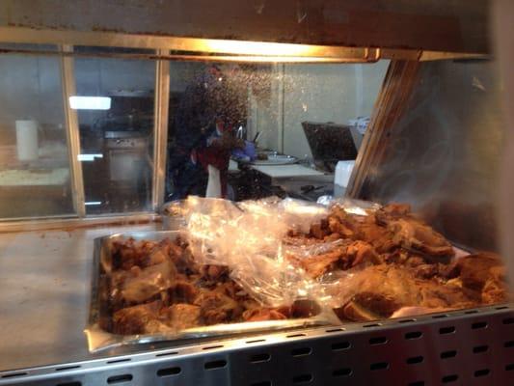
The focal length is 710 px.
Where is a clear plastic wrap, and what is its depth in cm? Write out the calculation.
Pixel: (254, 243)
Endpoints: (185, 205), (316, 284)
Size in pixels = √((316 - 185)² + (284 - 205)²) = 153 px
True size ≈ 28.4 cm
Depth = focal length · true size / size in pixels = 710 · 28.4 / 153 = 131.8 cm
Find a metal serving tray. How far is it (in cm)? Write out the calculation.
Pixel: (192, 333)
Endpoints: (92, 290), (329, 323)
Size in pixels = √((329 - 92)² + (323 - 290)²) = 239 px
True size ≈ 33.8 cm
Depth = focal length · true size / size in pixels = 710 · 33.8 / 239 = 100.4 cm
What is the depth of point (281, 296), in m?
1.095
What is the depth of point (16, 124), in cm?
160.5
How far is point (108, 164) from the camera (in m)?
1.677
